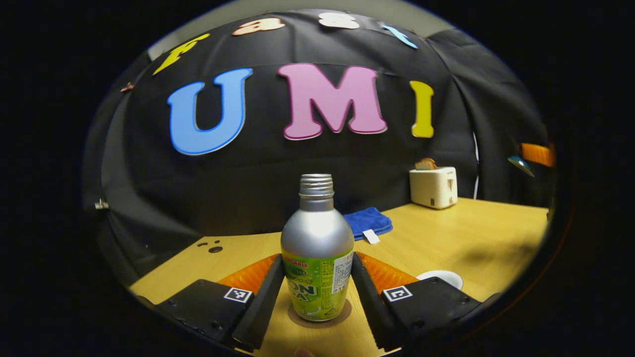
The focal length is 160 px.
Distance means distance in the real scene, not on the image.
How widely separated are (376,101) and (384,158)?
24.0 cm

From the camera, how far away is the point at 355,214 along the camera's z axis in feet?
1.631

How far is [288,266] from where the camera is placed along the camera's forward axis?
0.362 feet

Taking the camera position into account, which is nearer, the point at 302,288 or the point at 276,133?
the point at 302,288

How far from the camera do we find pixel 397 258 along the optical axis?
0.236 m

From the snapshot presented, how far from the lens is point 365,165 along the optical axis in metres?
0.520

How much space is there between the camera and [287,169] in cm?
47.0

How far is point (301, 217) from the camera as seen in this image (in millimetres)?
114

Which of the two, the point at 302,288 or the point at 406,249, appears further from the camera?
the point at 406,249

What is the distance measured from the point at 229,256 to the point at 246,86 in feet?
1.863

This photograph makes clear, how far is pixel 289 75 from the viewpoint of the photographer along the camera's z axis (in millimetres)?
404

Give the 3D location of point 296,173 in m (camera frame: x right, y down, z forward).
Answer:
(-0.062, -0.026, 0.478)

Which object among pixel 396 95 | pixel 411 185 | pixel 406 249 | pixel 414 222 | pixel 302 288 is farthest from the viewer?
pixel 411 185

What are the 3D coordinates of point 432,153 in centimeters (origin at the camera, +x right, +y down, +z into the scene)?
(48.6, -13.1, 52.9)

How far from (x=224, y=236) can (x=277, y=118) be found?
485mm

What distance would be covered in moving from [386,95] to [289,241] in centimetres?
62.2

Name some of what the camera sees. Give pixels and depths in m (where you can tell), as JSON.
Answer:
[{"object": "silver water bottle", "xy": [317, 257]}, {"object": "folded blue cloth", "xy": [369, 220], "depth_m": 0.422}, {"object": "wooden table", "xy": [466, 232]}, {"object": "lid", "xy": [519, 164]}, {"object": "round brown coaster", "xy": [342, 317]}, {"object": "white teacup", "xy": [444, 277]}]

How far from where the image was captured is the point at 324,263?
100mm
